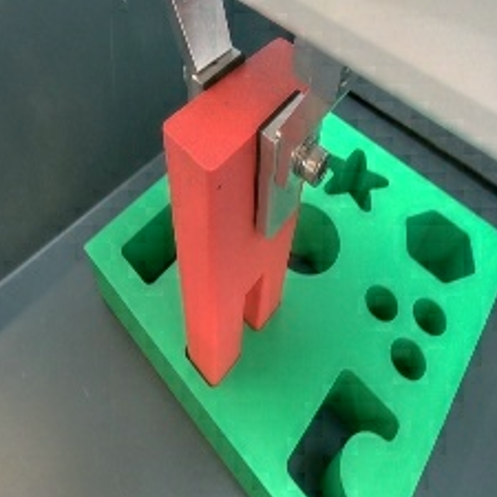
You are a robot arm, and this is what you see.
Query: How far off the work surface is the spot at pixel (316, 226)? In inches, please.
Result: 1.3 inches
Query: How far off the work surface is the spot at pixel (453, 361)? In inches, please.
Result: 1.9 inches
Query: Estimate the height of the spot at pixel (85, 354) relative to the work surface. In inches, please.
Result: 0.0 inches
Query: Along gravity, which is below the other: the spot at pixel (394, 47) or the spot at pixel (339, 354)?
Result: The spot at pixel (339, 354)
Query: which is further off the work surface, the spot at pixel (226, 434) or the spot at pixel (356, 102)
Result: The spot at pixel (226, 434)
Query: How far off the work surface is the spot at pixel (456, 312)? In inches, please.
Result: 1.9 inches
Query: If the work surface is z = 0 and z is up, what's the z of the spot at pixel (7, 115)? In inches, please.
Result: 3.3 inches
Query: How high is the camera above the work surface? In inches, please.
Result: 9.7 inches
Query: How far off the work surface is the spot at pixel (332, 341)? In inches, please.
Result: 1.9 inches
